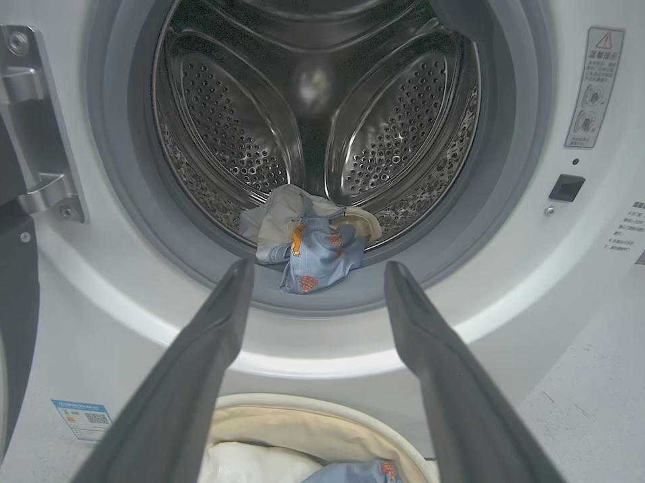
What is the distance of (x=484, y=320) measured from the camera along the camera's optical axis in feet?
1.136

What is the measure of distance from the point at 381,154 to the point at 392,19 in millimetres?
210

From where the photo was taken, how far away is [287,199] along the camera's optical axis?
43.7 cm

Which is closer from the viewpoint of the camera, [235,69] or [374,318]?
[374,318]

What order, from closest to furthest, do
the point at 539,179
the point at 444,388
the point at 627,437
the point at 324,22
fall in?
the point at 444,388
the point at 539,179
the point at 324,22
the point at 627,437

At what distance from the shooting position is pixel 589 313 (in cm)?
33.1

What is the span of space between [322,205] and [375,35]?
0.288 m

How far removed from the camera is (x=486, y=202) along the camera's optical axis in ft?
0.906

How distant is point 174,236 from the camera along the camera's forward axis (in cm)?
29.4

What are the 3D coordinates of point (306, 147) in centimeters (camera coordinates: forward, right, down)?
(59.2, -2.9, -16.9)

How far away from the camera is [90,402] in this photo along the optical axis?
402mm

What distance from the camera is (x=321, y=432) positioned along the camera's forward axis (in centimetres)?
38.5

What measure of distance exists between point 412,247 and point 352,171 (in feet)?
0.986

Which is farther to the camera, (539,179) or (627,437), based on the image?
(627,437)

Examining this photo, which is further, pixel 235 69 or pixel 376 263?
pixel 235 69

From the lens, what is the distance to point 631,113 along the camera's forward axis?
0.746 feet

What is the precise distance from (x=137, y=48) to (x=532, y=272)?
37.6cm

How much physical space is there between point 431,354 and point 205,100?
1.859 ft

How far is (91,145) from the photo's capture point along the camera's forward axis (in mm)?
238

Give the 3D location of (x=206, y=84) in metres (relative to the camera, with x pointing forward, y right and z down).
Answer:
(0.520, -0.185, -0.251)

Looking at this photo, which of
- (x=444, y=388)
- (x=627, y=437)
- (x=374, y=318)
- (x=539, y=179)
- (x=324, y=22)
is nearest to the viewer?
(x=444, y=388)

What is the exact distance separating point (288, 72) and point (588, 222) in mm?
448

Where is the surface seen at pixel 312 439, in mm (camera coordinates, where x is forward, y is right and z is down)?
(390, -12, 231)
